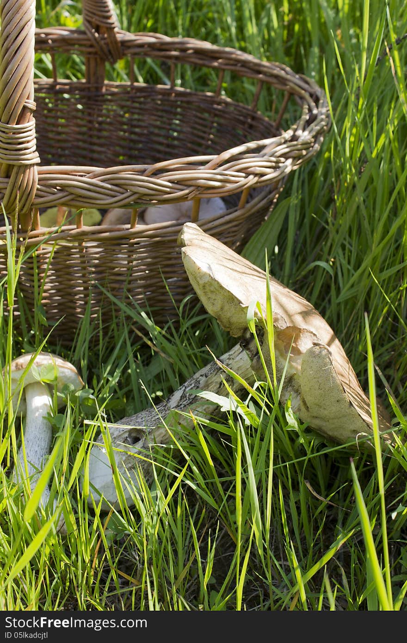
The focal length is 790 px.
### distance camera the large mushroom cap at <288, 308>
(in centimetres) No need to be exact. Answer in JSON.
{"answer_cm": 46}

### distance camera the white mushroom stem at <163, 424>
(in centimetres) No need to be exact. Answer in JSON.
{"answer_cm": 49}

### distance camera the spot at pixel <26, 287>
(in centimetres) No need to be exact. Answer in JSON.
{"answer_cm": 58}

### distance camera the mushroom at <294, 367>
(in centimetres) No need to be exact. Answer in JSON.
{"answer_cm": 44}

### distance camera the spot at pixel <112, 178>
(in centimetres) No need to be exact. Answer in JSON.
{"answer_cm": 51}

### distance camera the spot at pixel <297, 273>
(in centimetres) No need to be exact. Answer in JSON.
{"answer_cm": 66}

